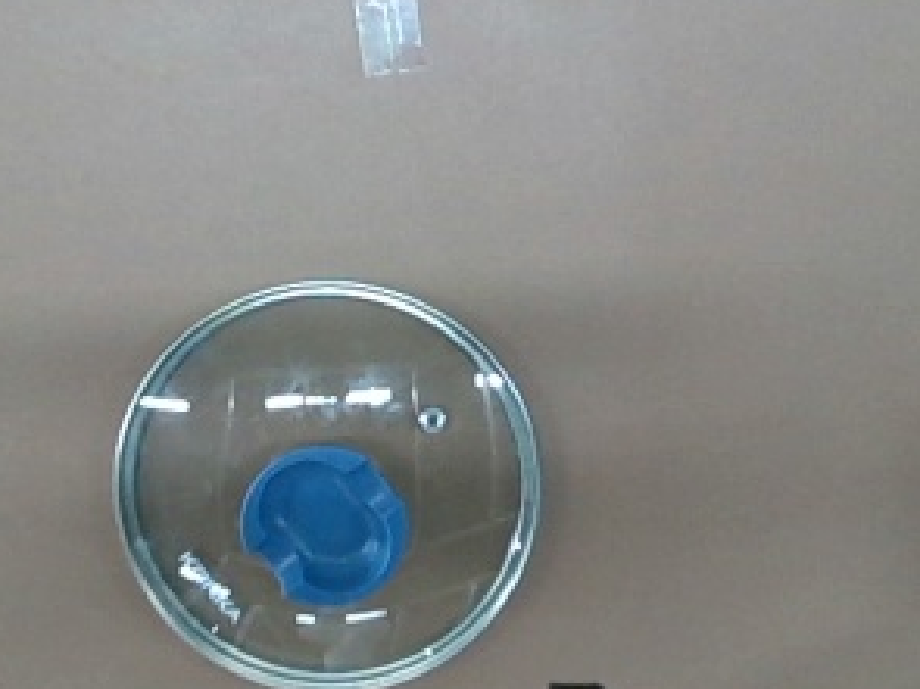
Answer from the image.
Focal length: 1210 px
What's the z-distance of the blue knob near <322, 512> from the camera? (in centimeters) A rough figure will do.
44 cm
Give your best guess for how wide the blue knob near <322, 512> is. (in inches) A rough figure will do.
2 in
